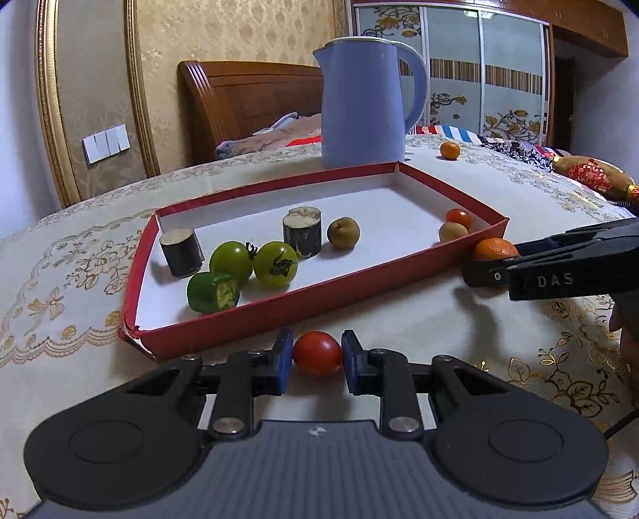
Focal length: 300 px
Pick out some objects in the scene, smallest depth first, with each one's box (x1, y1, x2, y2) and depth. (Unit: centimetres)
green cucumber piece: [187, 272, 240, 314]; 19.2 cm
brown round fruit: [473, 238, 520, 261]; 20.6 cm
green tomato: [254, 242, 298, 287]; 20.8 cm
green tomato: [209, 241, 256, 283]; 21.7 cm
brown round fruit: [439, 222, 468, 243]; 24.7 cm
brown round fruit: [327, 217, 360, 249]; 25.4 cm
shallow red white box: [120, 163, 508, 360]; 33.0 cm
blue electric kettle: [314, 36, 429, 168]; 43.1 cm
brown round fruit: [440, 141, 460, 160]; 53.6 cm
white wall switch: [82, 135, 100, 164]; 69.8 cm
white wall switch: [94, 132, 110, 160]; 72.3 cm
white wall switch: [105, 128, 121, 156]; 74.6 cm
white wall switch: [115, 125, 130, 151]; 80.2 cm
wooden bed headboard: [178, 61, 323, 165]; 116.8 cm
glass sliding wardrobe: [348, 2, 552, 145]; 240.3 cm

